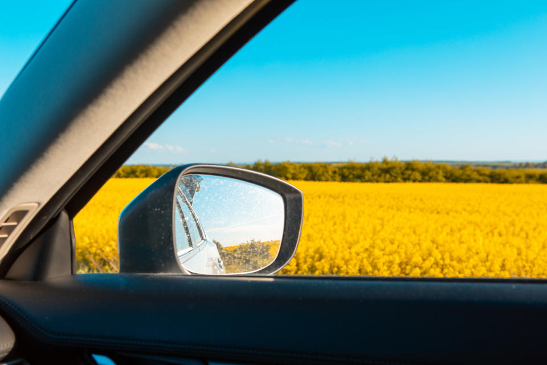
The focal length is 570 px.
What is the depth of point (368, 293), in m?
0.70
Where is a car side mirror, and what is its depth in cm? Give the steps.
Pixel: (210, 224)
Endpoints: (118, 232), (301, 215)
Span in pixels = sqrt((301 - 118)^2 + (232 - 215)^2) = 184 px
Physical span ≈ 25.3 cm
Depth = focal length * physical span / span in pixels = 570 * 25.3 / 184 = 78.4 cm
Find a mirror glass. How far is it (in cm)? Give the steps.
Pixel: (225, 224)
Endpoints: (173, 214), (281, 236)
Span in pixels = sqrt((281 - 173)^2 + (236 - 214)^2) = 110 px
Physical span ≈ 15.3 cm
Depth = focal length * physical span / span in pixels = 570 * 15.3 / 110 = 79.3 cm
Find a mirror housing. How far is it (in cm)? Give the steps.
Pixel: (159, 220)
Endpoints: (118, 232), (302, 203)
Span in pixels = sqrt((302 - 118)^2 + (232 - 203)^2) = 186 px
Physical span ≈ 23.7 cm
Depth = focal length * physical span / span in pixels = 570 * 23.7 / 186 = 72.6 cm
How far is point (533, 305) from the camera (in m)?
0.67
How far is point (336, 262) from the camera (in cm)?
100.6
